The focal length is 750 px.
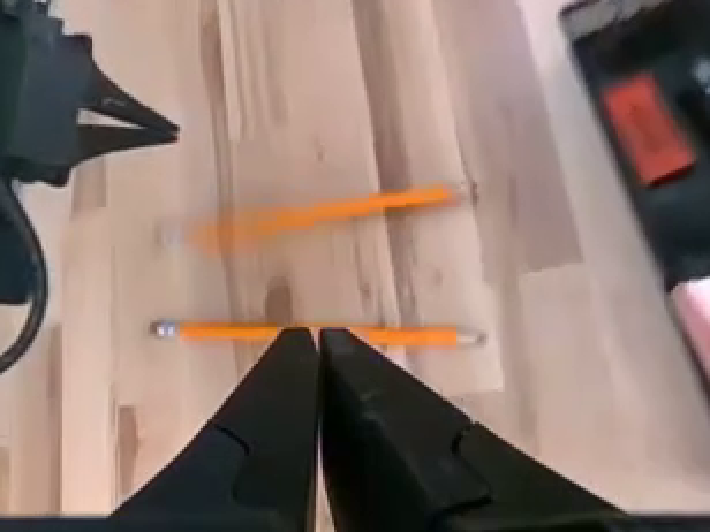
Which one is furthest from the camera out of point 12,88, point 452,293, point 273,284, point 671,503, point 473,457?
point 273,284

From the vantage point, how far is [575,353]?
1.109ft

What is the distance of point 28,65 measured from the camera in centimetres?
25.7

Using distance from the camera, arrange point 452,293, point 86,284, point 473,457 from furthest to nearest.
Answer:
point 86,284, point 452,293, point 473,457

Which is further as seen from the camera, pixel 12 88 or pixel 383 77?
pixel 383 77

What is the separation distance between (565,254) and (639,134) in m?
0.060

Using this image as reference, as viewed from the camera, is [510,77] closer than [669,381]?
No

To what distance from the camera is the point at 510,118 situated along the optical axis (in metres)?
0.370

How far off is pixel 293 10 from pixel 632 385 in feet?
0.892

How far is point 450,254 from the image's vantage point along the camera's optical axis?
1.206ft

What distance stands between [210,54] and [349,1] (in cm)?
9.3

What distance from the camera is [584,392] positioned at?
1.093 ft

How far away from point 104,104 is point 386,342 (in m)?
0.173

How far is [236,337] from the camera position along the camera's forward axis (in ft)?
1.318

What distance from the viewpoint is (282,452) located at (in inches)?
2.71

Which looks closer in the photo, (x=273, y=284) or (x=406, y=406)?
(x=406, y=406)

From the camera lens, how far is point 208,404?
0.400 m

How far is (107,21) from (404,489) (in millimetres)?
501

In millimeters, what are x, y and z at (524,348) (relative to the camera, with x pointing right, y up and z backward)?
(73, -36, -346)

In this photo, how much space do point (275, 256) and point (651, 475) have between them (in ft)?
0.661

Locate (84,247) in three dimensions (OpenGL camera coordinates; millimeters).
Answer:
(-173, 12, -458)

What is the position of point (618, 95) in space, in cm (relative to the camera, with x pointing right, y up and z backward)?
(11.5, 7.6, -34.3)

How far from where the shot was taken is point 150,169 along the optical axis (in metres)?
0.450
